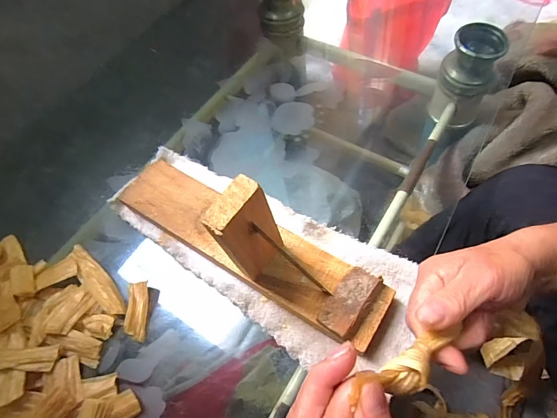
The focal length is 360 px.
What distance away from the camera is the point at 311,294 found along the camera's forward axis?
302 mm

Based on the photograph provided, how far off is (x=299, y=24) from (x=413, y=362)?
60.6 centimetres

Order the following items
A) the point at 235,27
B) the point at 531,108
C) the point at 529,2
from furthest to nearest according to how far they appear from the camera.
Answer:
the point at 529,2 > the point at 235,27 > the point at 531,108

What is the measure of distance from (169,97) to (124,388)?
0.47 metres

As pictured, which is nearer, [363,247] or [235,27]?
[363,247]

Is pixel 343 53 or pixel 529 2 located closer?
pixel 343 53

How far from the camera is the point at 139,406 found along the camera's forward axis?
294 millimetres

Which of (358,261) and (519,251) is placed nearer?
(519,251)

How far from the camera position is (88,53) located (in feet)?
1.68

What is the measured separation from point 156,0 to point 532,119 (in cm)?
59.7

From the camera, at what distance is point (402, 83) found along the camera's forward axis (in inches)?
23.52

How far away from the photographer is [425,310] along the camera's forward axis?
0.734 feet

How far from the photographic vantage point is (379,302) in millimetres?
293

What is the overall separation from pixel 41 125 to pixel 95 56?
119 millimetres

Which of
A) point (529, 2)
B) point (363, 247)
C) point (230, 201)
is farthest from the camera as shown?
point (529, 2)

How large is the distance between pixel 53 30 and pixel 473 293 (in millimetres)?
540

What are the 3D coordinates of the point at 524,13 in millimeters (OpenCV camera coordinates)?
(891, -709, 1247)

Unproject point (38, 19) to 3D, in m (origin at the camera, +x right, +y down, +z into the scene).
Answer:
(-0.279, -0.221, 0.450)

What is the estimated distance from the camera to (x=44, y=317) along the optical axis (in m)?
0.33

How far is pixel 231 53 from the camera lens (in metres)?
0.72

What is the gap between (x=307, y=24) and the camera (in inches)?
69.70

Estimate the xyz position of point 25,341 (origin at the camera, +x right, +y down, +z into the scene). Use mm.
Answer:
(-211, 111, 325)

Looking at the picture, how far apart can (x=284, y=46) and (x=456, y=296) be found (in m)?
0.56
